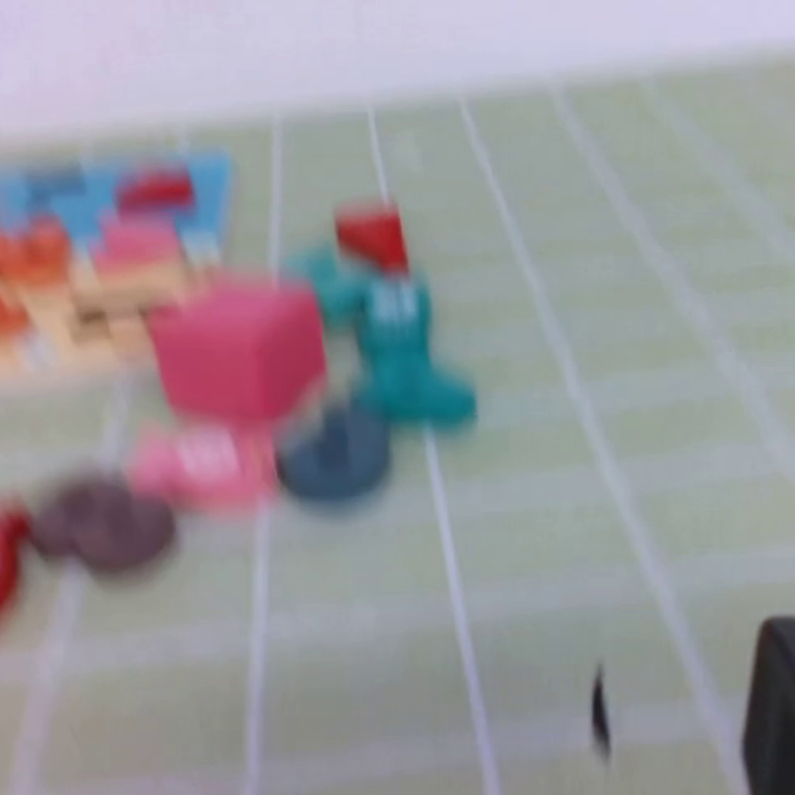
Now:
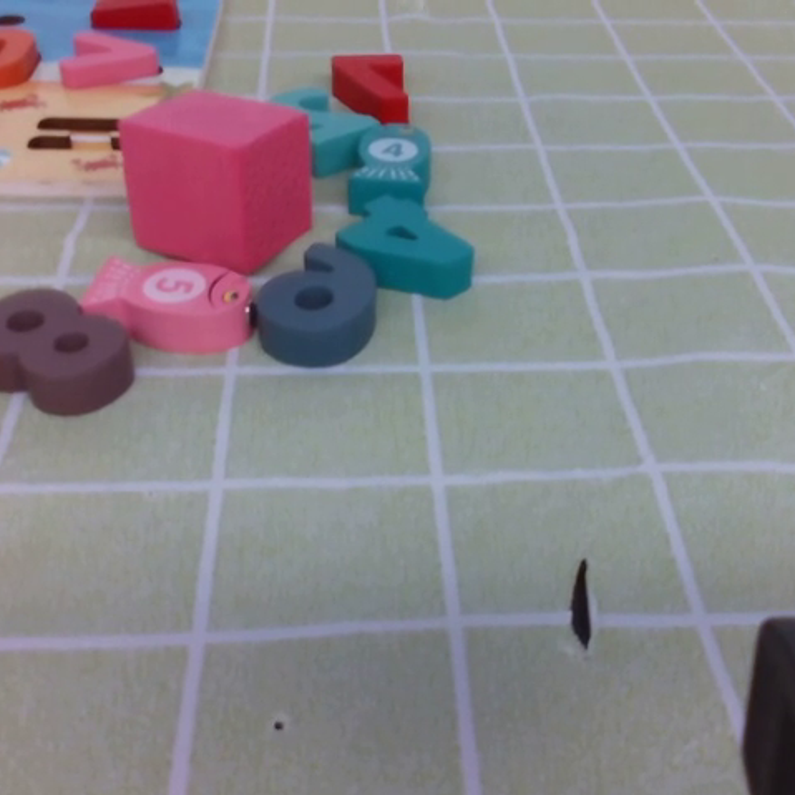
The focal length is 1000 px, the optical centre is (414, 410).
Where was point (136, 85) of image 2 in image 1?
[160, 263]
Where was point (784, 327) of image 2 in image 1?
[770, 427]
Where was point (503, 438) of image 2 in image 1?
[517, 562]
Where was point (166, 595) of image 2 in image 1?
[221, 745]
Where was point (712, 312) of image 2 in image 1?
[702, 419]
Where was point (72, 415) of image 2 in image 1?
[125, 584]
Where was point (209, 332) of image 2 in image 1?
[242, 490]
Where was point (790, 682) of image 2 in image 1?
on the gripper
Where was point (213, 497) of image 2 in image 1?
[254, 645]
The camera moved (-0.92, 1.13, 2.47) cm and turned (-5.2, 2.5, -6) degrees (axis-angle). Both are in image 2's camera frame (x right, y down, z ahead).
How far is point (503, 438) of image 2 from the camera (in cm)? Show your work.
Match in image 1: (517, 562)
Lens distortion: small
Corrected for the turn = (517, 562) rotated by (5.2, -2.5, 6) degrees = (461, 477)
Parallax in x = 461 - 503 = -42 px
Pixels from centre = 461 - 414 = 47 px
Depth = (focal length * move right - pixels from centre * move ahead) / parallax = (1000 * (-0.92) - 47 * 2.47) / (-42) = (-920 - 116.09) / (-42) = -1036.09 / (-42) = 24.7 cm
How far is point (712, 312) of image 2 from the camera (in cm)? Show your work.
Match in image 1: (702, 419)
Lens distortion: small
Corrected for the turn = (702, 419) rotated by (5.2, -2.5, 6) degrees = (658, 356)
Parallax in x = 658 - 712 = -54 px
Pixels from centre = 658 - 414 = 244 px
Depth = (focal length * move right - pixels from centre * move ahead) / parallax = (1000 * (-0.92) - 244 * 2.47) / (-54) = (-920 - 602.68) / (-54) = -1522.68 / (-54) = 28.2 cm
